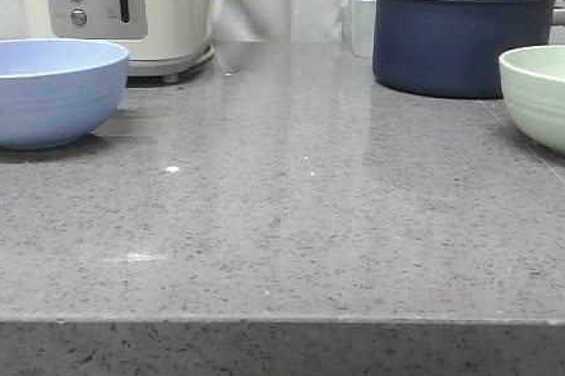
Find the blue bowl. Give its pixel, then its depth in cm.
(18, 94), 37.1 cm
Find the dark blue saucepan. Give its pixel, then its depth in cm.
(430, 46), 53.3 cm
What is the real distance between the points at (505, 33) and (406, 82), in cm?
9.1
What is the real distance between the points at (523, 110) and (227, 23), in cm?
58.7
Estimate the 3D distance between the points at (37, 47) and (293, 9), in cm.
40.5
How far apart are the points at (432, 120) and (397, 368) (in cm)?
34.3
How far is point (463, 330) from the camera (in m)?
0.245
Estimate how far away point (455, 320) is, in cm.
24.4
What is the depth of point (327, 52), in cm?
83.3
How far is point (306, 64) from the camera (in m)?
0.837
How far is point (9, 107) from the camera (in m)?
0.374
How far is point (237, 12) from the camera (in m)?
0.880
